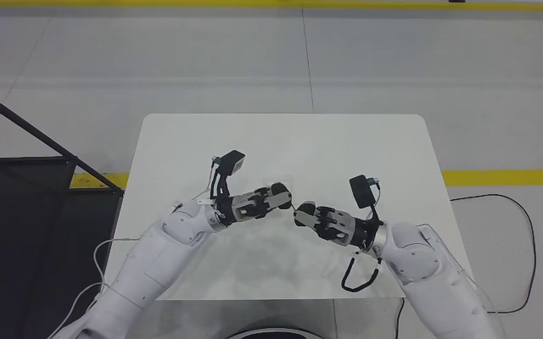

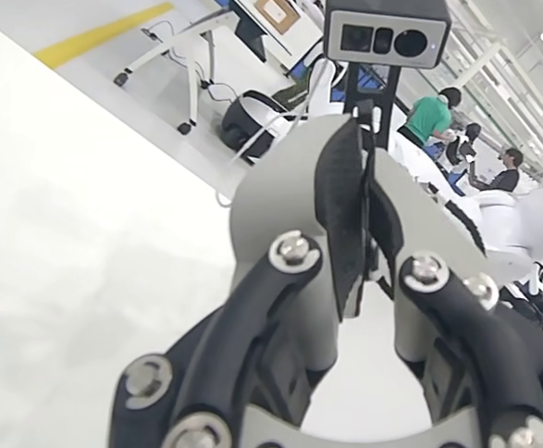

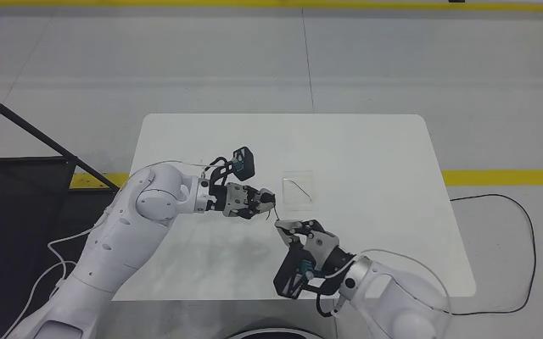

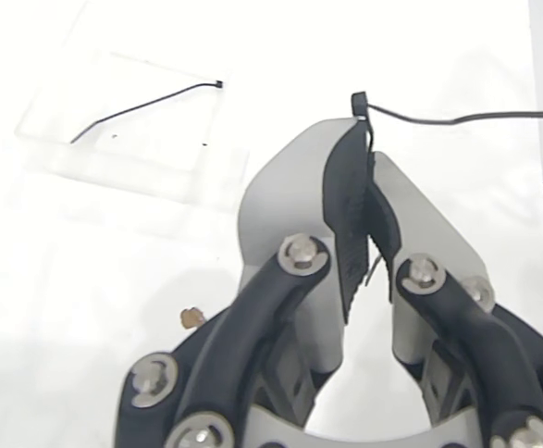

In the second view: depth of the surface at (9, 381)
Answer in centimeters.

30.1cm, roughly.

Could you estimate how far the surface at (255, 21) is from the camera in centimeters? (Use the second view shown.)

Around 206.4cm.

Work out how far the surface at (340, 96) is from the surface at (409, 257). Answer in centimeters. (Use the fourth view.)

My estimate is 25.9cm.

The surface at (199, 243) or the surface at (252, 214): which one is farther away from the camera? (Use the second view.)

The surface at (199, 243) is further.

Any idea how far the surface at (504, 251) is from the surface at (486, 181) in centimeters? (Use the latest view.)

They're about 5.5cm apart.

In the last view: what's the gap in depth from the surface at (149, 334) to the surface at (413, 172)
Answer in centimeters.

Roughly 5.4cm.

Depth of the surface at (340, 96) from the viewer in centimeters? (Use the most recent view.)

32.2cm or so.

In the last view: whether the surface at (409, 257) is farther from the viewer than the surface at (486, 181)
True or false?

false

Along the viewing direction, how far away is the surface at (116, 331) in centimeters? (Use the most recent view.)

Approximately 26.0cm.

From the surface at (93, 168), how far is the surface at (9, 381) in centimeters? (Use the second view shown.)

25.4cm or so.

